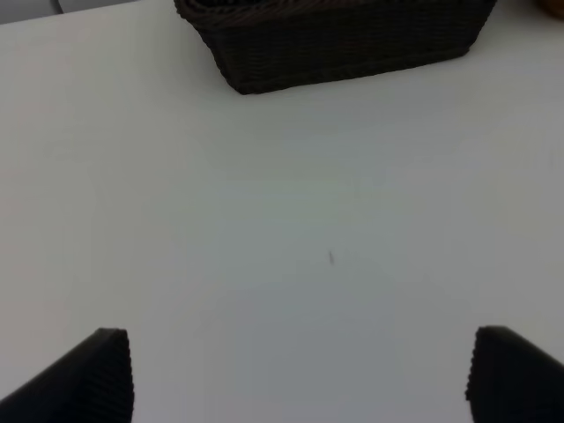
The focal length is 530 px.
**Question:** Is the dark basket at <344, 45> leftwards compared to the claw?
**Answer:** No.

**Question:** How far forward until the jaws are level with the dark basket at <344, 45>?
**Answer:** Approx. 39.0 centimetres.

